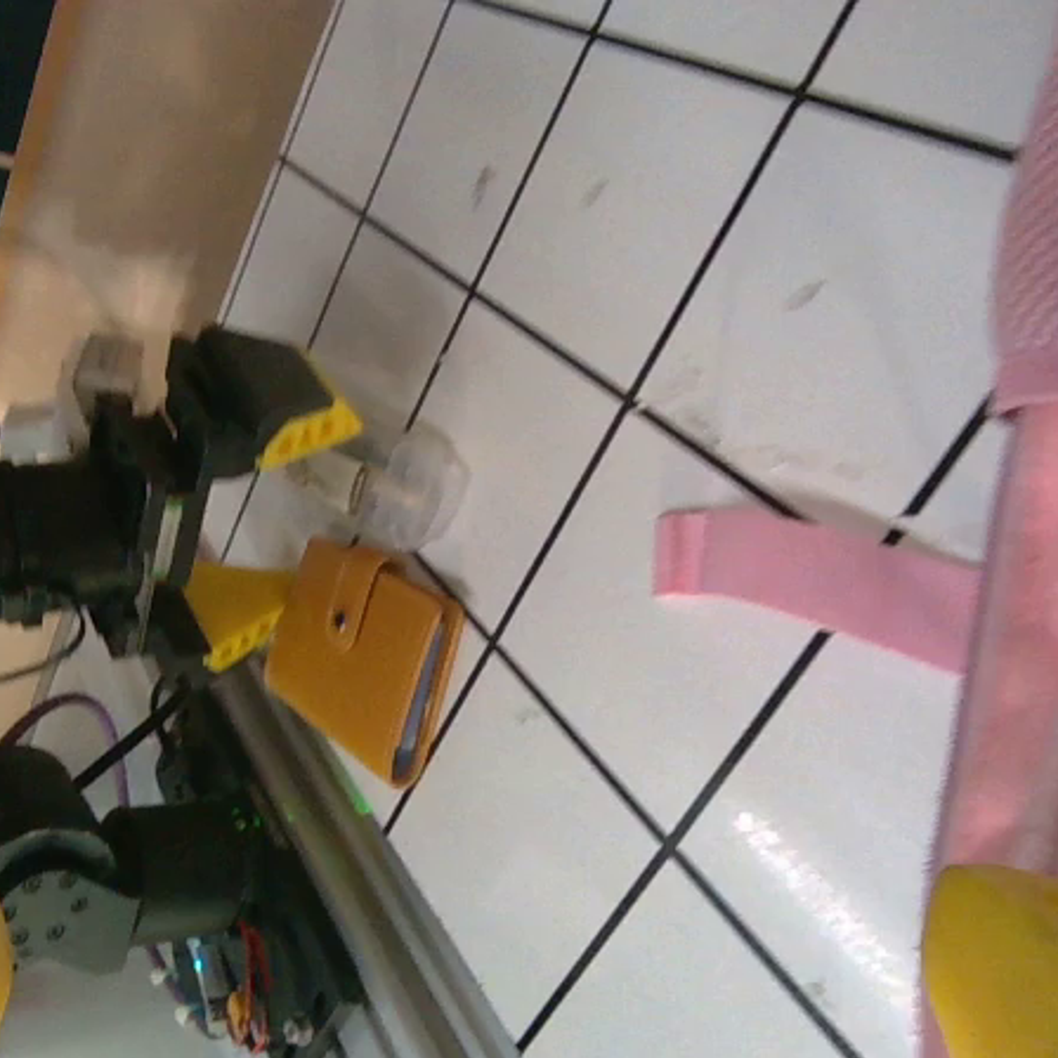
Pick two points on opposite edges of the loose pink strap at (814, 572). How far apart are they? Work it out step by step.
Actual span ~ 2.6 cm
Opposite edges: (802, 622), (826, 528)
Span in the image = sqrt((826 - 802)**2 + (622 - 528)**2) = 97 px
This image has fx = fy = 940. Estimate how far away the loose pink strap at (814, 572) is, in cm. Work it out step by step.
Depth = focal length * actual span / span in the image = 940 * 2.6 / 97 = 25.2 cm
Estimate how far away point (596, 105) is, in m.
0.33
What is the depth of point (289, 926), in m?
0.41
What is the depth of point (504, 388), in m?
0.35
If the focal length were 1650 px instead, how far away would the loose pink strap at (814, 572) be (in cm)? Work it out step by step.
Depth = focal length * actual span / span in the image = 1650 * 2.6 / 97 = 44.2 cm
